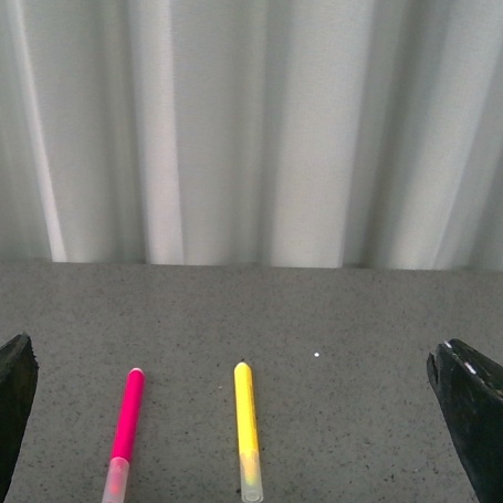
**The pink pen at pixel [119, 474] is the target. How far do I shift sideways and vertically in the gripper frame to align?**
Left by 6.1 cm, down by 26.1 cm

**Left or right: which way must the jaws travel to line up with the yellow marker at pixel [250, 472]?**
Right

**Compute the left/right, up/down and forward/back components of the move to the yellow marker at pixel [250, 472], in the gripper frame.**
Right by 3.8 cm, down by 26.0 cm, forward by 15.5 cm

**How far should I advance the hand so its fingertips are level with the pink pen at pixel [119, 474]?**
About 15.3 cm

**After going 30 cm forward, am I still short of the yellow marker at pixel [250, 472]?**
Nope

